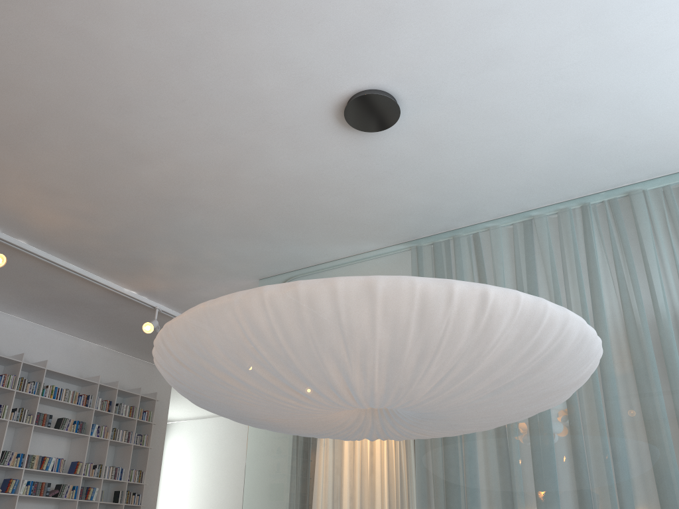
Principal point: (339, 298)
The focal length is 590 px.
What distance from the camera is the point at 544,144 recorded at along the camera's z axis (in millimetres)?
2713

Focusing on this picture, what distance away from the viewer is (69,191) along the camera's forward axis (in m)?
3.12

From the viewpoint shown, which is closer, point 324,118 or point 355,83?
point 355,83

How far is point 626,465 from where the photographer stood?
2560 millimetres

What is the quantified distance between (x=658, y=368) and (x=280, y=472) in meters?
2.09

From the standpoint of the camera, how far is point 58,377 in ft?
16.3

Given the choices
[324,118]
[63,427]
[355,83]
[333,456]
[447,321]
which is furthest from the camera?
[63,427]

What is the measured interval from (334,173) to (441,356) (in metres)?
1.69

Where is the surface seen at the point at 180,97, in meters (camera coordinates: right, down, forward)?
(-0.67, -0.85, 2.46)

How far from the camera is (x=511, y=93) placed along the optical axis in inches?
95.1

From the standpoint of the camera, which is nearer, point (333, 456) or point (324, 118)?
point (324, 118)

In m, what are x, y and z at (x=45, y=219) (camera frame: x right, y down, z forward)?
(-1.70, -0.46, 3.39)

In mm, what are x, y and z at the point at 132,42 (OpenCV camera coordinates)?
(-776, -960, 2195)

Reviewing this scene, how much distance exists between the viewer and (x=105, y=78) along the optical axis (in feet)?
7.76

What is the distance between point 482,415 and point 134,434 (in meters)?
4.29

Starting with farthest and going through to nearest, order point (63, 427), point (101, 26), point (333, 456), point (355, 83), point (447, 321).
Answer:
point (63, 427), point (333, 456), point (355, 83), point (101, 26), point (447, 321)

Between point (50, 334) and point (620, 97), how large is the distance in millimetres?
4666

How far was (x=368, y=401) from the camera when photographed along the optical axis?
5.57ft

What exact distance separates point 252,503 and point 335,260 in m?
1.58

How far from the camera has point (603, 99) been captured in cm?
243

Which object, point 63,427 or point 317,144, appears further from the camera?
point 63,427

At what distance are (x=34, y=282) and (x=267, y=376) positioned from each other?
130 inches

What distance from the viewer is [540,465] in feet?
9.00
